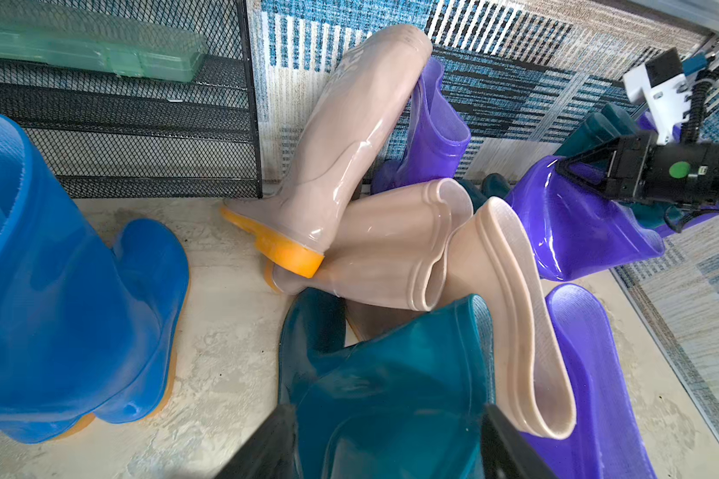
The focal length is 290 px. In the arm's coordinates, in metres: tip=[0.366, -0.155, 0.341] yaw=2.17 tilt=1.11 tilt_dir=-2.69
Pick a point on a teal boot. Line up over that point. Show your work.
Teal boot: at (392, 375)
Spot straight below the gripper: (327, 454)
Gap right in the image ≈ 0.044 m
Gap up in the image ≈ 0.051 m
Image right, in the arm's axes = (cos(yaw), sin(yaw)) = (cos(2.17), sin(2.17)) = (-0.564, 0.826)
Image up, in the arm's axes = (-sin(yaw), cos(yaw)) = (-0.826, -0.564)
Move = gap right × image right + gap up × image up = 0.044 × (-0.564, 0.826) + 0.051 × (-0.826, -0.564) = (-0.067, 0.008) m
Target = tip + move = (0.366, -0.155) + (-0.067, 0.008) = (0.299, -0.147) m
Distance to move = √((-0.067)² + 0.008²) = 0.067 m
Lined up before the move (within 0.02 m)? 0.067 ≥ 0.02, so no
